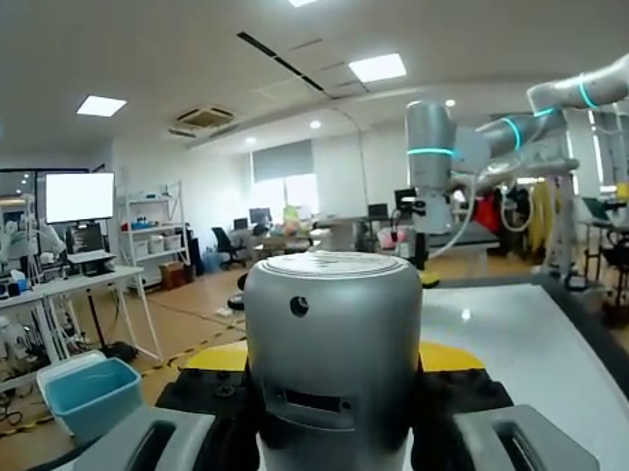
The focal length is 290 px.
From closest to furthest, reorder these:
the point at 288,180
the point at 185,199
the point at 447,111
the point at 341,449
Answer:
1. the point at 341,449
2. the point at 447,111
3. the point at 185,199
4. the point at 288,180

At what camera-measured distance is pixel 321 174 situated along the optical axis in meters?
5.556

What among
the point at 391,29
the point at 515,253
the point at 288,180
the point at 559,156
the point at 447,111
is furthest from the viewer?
the point at 288,180

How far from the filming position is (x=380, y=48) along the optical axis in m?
2.527

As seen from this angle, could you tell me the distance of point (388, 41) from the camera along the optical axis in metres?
2.382

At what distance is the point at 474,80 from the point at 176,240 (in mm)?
5344

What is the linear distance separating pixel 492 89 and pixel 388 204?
2802mm

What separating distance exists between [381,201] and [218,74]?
11.913 feet

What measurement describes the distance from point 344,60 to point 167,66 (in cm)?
193.5

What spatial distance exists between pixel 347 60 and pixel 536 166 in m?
2.313

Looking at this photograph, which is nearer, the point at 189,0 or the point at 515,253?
the point at 189,0

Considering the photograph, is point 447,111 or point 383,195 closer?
point 447,111

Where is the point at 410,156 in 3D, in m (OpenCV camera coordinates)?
(0.203, -0.167, 0.577)

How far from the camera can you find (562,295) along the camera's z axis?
1.622 feet

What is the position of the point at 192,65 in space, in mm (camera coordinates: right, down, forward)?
(-1309, -1731, 2438)

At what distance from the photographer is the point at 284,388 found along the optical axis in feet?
0.238

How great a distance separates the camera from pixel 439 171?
541 mm

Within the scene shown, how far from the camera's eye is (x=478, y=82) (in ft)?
10.112

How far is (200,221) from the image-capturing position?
5.528 m

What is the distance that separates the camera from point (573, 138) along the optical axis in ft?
11.336

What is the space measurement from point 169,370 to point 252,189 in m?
4.752

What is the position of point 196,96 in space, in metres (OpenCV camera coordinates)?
(-1.564, -1.762, 3.226)

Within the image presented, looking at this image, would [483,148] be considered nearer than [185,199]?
Yes
